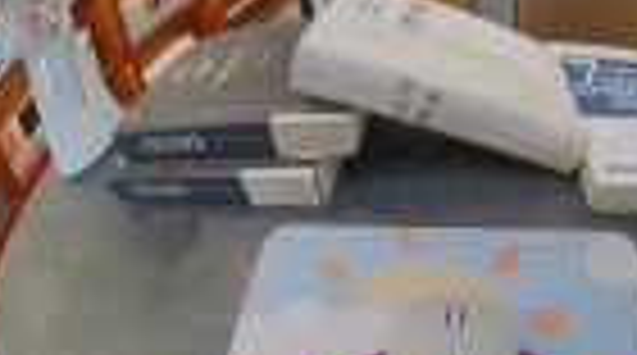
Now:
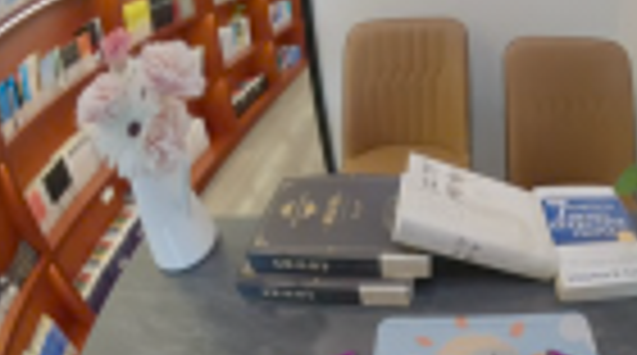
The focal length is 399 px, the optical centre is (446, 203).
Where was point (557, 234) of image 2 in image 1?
[585, 100]
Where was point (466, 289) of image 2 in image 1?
[426, 181]
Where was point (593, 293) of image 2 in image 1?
out of view
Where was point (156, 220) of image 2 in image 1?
[54, 113]
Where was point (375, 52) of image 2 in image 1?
out of view
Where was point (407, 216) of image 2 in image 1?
[312, 42]
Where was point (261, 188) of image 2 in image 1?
hidden
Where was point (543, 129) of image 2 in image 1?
[563, 12]
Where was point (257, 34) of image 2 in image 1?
out of view
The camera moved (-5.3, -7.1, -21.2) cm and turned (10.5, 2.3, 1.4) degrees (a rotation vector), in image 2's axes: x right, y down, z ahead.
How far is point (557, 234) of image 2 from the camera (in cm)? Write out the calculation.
Same point in image 1: (585, 100)
Lens distortion: too large to triangulate
Depth ≈ 54.0 cm
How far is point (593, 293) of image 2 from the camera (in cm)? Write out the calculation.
Same point in image 1: out of view, so can't triangulate
Depth ≈ 47.2 cm
